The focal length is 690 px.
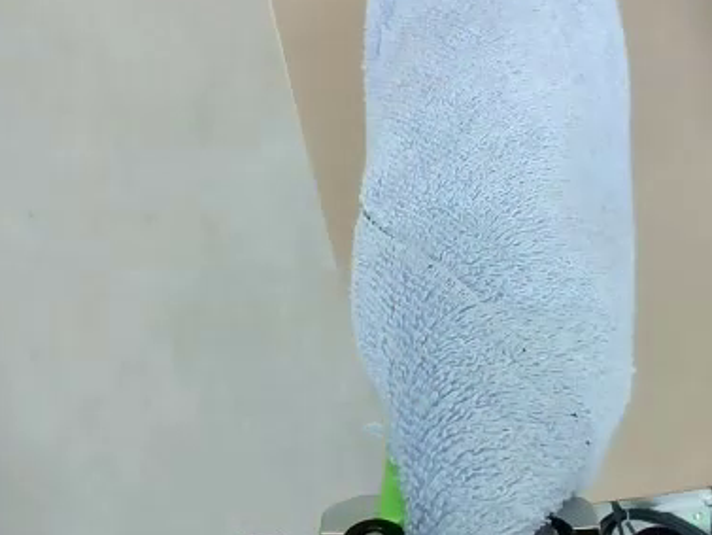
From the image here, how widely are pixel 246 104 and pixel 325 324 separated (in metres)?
0.521

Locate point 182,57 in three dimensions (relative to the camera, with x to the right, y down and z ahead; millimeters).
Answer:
(-401, -470, 1470)

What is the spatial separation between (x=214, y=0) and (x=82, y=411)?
4.054 feet

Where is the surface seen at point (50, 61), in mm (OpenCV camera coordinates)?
(-797, -523, 1591)

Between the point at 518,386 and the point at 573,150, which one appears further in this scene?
the point at 573,150

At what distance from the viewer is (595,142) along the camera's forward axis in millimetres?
140

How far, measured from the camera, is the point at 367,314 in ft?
0.432

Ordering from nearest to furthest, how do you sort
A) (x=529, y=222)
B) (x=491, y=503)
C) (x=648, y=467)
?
(x=491, y=503) → (x=529, y=222) → (x=648, y=467)

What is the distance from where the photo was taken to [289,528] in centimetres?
179.2

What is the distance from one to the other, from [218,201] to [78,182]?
1.389 feet

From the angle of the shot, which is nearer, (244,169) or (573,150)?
(573,150)

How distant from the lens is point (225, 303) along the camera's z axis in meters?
1.626

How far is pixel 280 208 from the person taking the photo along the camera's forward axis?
4.927 feet

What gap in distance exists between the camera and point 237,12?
4.599 feet

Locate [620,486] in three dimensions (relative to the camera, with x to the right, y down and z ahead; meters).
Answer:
(0.232, 0.197, 0.556)

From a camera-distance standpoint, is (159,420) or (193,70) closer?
(193,70)

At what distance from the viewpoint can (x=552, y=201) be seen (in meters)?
0.132

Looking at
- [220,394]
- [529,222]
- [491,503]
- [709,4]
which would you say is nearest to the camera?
[491,503]

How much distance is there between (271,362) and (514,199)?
1.541 metres

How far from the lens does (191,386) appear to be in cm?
174.1

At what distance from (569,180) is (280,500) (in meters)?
1.774

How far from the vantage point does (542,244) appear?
0.127 meters

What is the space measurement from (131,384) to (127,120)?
0.719 metres
